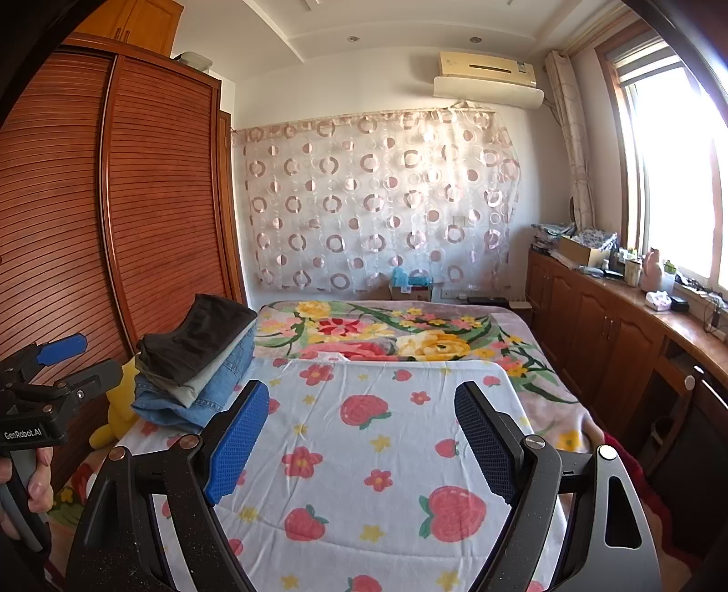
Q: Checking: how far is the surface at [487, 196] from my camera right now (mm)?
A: Around 1746 millimeters.
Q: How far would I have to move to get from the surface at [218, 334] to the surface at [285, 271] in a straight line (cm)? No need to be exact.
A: Close to 184 centimeters.
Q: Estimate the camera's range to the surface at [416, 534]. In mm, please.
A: Estimated at 225 millimeters.
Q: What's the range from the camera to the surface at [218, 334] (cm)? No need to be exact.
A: Somewhere near 49 centimeters.
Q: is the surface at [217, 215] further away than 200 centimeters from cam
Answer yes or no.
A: No
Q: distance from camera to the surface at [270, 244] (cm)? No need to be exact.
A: That's 219 centimeters.
